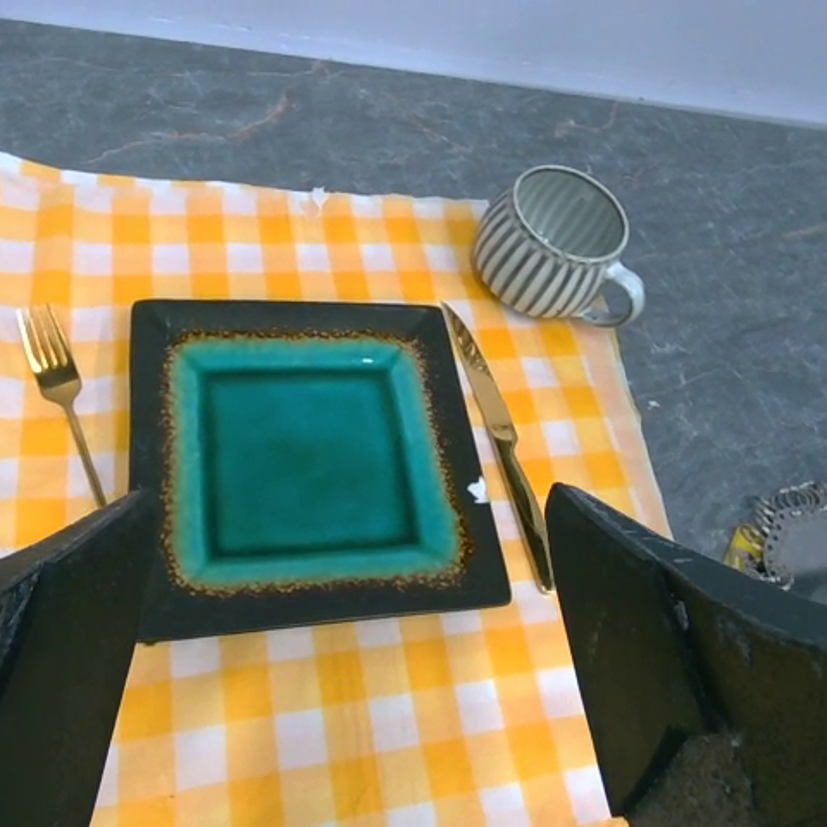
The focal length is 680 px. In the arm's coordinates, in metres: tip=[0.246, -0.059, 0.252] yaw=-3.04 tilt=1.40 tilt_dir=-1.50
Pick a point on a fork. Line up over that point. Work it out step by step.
Fork: at (49, 354)
Spot straight below the gripper: (263, 671)
Gap right in the image ~ -0.143 m
Gap up in the image ~ 0.177 m
Image right, in the arm's axes = (cos(yaw), sin(yaw)) = (cos(-3.04), sin(-3.04)) = (-0.995, -0.101)
Image up, in the arm's axes = (-sin(yaw), cos(yaw)) = (0.101, -0.995)
Move = gap right * image right + gap up * image up = -0.143 * (-0.995, -0.101) + 0.177 * (0.101, -0.995) = (0.160, -0.162) m
New position = tip + move = (0.246, -0.059) + (0.160, -0.162) = (0.406, -0.221) m
Length of the move = sqrt(0.160**2 + (-0.162)**2) = 0.228 m
Lined up to begin with (within 0.02 m)? 0.228 >= 0.02, so no
